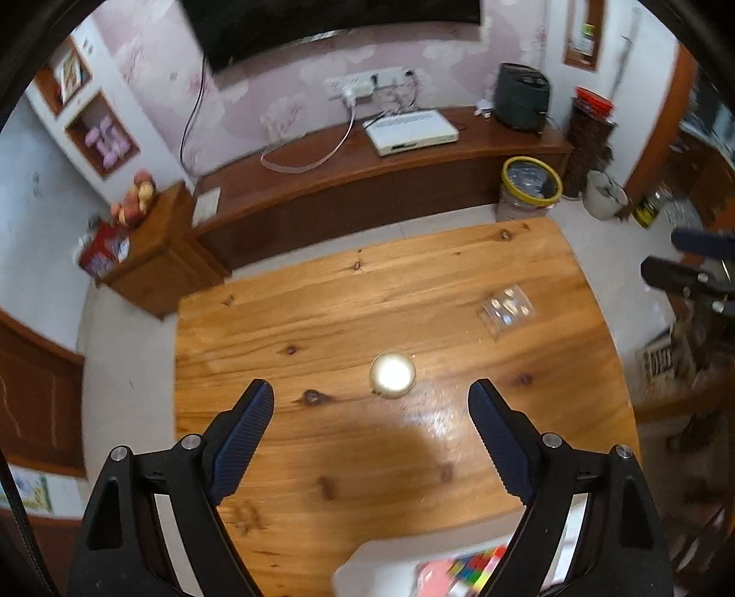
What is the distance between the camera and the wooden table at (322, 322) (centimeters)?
around 35.6 cm
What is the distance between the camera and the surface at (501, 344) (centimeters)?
around 31.2 cm
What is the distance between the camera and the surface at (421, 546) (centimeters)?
around 22.3 cm
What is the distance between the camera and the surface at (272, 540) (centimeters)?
around 24.1 cm
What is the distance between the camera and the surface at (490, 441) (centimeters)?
around 8.7 cm
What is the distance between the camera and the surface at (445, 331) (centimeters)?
around 33.0 cm
